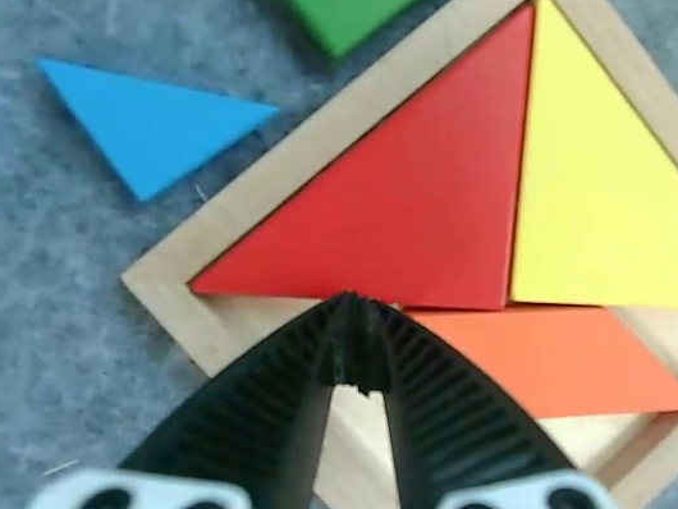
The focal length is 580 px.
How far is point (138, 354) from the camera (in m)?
0.13
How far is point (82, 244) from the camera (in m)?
0.12
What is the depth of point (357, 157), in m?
0.12
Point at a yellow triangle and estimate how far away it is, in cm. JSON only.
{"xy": [618, 202], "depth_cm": 13.3}
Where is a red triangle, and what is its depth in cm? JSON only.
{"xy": [402, 210], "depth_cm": 12.5}
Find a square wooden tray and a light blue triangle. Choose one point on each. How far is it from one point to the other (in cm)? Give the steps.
Square wooden tray: at (394, 65), depth ≈ 12.5 cm
Light blue triangle: at (146, 123), depth ≈ 11.8 cm
Gap across the image ≈ 5.2 cm
Depth gap = 12.5 - 11.8 = 0.7 cm
Total distance = √(gap across the image² + depth gap²) = √(5.2² + 0.7²) = 5.2 cm
